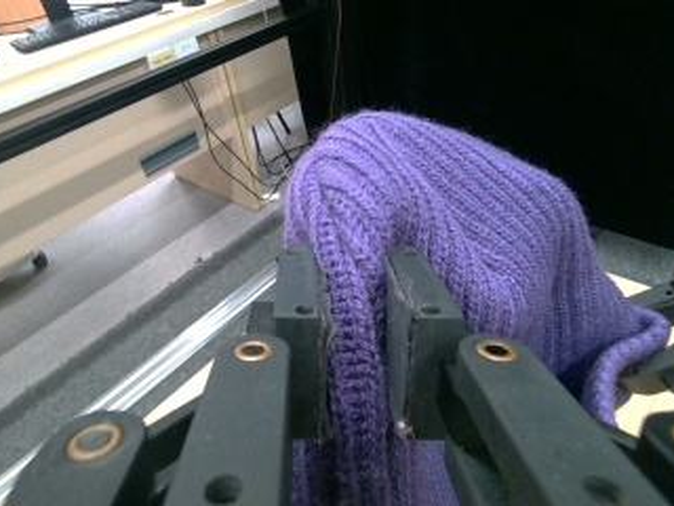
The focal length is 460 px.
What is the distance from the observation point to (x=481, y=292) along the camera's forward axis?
11.1 cm

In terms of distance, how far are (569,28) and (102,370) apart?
4.806ft

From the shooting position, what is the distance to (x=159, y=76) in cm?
95.0

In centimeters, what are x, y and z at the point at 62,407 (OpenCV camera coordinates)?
(-72.2, 40.7, 113.9)

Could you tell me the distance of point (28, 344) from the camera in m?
1.309

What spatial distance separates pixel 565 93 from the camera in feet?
3.894

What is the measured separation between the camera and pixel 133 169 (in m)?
1.308

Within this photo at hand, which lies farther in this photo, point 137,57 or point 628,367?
point 137,57

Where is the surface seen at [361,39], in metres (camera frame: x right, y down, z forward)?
(0.071, -0.659, 1.416)

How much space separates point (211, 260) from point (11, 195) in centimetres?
61.9

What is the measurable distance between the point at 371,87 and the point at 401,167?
1.530 m

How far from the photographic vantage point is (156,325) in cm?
132.6

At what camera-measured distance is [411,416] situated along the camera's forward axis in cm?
8.2

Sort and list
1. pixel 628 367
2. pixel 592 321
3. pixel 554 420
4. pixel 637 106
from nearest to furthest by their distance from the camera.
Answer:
pixel 554 420, pixel 592 321, pixel 628 367, pixel 637 106

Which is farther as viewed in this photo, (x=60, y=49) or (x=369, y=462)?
(x=60, y=49)

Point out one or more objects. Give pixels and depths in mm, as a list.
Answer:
- beanie (443, 222): 113 mm

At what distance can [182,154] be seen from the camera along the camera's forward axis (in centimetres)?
142.4

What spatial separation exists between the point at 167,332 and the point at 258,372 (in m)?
1.351
